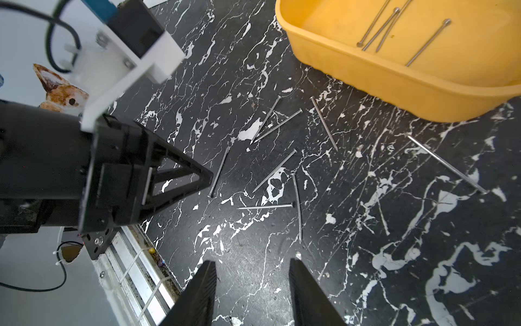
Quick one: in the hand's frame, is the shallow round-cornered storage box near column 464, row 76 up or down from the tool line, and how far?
Up by 8.0 centimetres.
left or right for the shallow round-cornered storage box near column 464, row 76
Right.
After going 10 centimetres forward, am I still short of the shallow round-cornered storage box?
Yes.
